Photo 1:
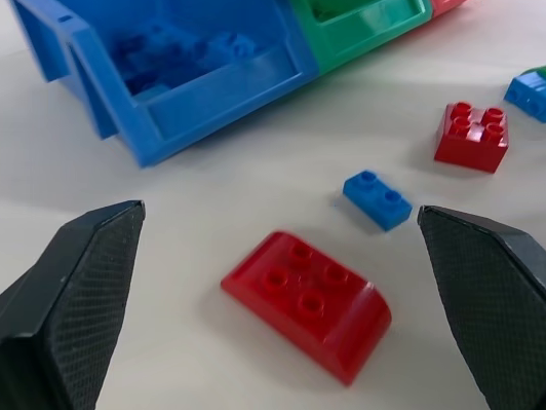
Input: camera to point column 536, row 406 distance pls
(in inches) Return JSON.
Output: {"estimate_in": 2.6}
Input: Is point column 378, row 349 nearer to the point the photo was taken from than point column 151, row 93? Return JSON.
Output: {"estimate": true}
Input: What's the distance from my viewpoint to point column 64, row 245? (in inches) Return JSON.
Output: {"estimate_in": 2.8}
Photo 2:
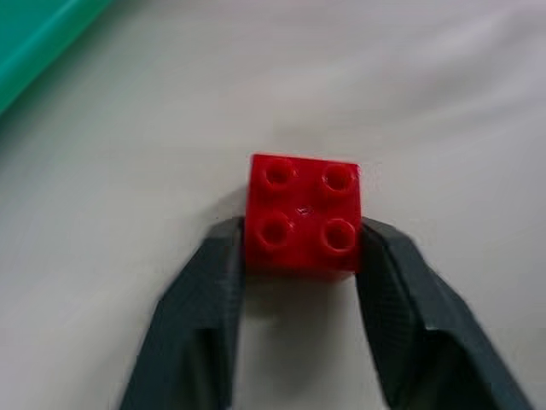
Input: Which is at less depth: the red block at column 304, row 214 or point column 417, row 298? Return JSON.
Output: {"estimate": "point column 417, row 298"}
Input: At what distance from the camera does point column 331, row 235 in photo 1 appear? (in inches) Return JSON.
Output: {"estimate_in": 7.7}
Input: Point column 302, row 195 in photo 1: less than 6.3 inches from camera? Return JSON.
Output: {"estimate": false}
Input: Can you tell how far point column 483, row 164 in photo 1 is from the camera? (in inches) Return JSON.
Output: {"estimate_in": 8.9}
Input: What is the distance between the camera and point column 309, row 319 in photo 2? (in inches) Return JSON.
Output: {"estimate_in": 3.8}
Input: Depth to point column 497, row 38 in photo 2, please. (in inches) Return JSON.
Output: {"estimate_in": 6.2}
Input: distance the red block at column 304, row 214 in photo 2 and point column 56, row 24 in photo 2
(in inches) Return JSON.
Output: {"estimate_in": 4.2}
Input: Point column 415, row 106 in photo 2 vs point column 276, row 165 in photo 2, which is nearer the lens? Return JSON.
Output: {"estimate": "point column 276, row 165 in photo 2"}
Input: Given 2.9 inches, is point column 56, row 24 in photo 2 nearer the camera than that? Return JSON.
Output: {"estimate": false}
